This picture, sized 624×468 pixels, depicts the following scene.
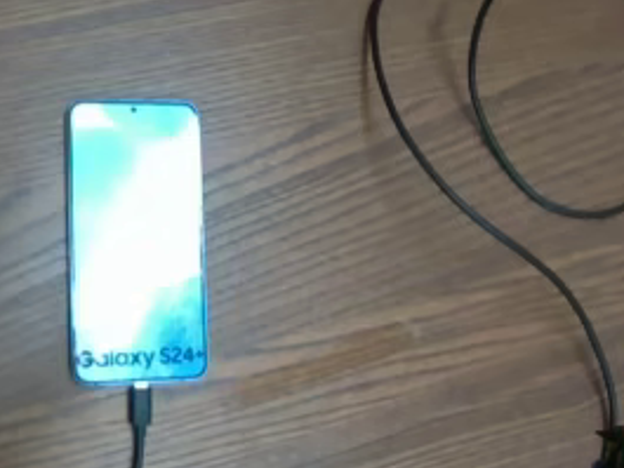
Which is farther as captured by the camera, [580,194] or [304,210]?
[580,194]

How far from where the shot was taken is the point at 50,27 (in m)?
0.421

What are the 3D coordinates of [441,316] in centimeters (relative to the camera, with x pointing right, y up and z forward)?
(7.6, -5.1, 49.4)

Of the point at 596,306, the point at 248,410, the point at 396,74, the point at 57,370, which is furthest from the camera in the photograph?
the point at 596,306

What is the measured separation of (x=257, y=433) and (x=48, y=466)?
120 millimetres

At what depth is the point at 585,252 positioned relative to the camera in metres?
0.537

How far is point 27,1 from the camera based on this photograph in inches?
16.43

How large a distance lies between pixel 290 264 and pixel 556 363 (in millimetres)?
187

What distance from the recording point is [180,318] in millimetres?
423

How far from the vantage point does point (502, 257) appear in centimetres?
51.5

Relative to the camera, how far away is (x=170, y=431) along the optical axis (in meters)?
0.424

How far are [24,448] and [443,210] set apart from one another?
0.289 meters

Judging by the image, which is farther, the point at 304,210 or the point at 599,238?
the point at 599,238

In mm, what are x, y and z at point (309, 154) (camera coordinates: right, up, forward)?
(-3, 49, 472)

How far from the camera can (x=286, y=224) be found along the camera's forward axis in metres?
0.462

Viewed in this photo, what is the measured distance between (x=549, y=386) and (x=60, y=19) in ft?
1.238

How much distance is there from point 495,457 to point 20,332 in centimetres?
29.8

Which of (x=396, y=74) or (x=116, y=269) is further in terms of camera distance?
(x=396, y=74)

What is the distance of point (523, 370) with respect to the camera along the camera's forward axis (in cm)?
51.2

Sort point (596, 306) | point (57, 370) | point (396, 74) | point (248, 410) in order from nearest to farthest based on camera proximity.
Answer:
1. point (57, 370)
2. point (248, 410)
3. point (396, 74)
4. point (596, 306)

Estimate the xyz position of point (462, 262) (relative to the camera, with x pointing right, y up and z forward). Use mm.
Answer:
(91, -17, 503)

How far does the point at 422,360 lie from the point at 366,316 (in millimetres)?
45

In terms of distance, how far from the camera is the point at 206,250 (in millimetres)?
442
